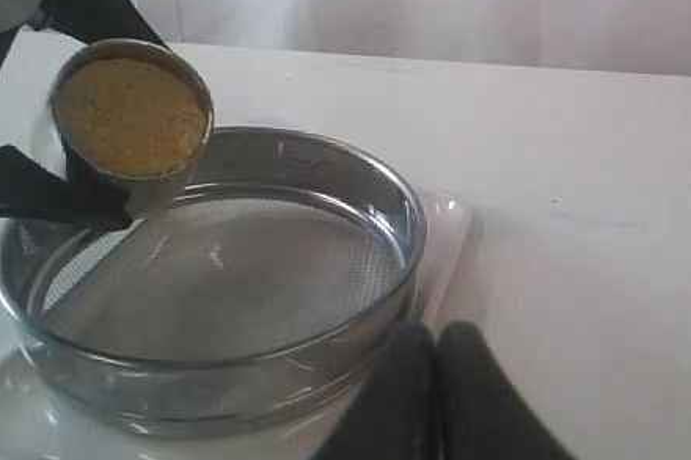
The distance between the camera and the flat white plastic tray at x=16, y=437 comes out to 33 cm.
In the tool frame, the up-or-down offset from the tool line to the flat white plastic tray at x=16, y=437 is 15 cm down.
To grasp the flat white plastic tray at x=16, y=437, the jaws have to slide left.
